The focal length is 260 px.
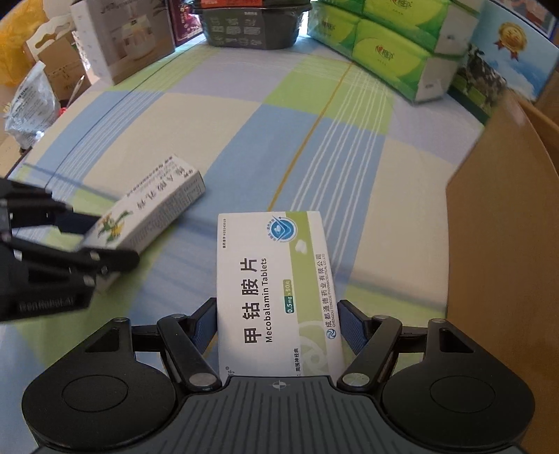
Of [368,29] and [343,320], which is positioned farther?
[368,29]

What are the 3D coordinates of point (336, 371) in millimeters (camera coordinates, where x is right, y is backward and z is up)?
(26, -109, -59)

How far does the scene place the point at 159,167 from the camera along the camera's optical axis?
19.3 centimetres

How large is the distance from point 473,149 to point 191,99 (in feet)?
1.015

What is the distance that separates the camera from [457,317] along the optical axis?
0.148 meters

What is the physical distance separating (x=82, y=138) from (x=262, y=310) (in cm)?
33.0

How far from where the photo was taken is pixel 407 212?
0.678 ft

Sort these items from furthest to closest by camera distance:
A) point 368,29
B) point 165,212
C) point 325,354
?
1. point 368,29
2. point 165,212
3. point 325,354

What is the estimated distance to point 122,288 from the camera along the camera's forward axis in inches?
6.85

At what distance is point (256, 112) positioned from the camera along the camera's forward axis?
0.857 ft

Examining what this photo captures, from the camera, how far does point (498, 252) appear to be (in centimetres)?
11.7

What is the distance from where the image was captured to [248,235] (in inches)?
5.78

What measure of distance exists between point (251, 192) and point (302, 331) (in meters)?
0.129

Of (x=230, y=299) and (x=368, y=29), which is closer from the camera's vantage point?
(x=230, y=299)

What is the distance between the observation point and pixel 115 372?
0.171ft

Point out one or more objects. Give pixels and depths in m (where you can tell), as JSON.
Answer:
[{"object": "grey product box", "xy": [126, 38]}, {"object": "cardboard carton", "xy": [499, 217], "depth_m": 0.121}, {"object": "dark plastic tray", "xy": [250, 29], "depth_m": 0.306}]

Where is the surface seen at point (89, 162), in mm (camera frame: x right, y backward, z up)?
(-218, -234, 92)

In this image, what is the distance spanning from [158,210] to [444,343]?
189mm
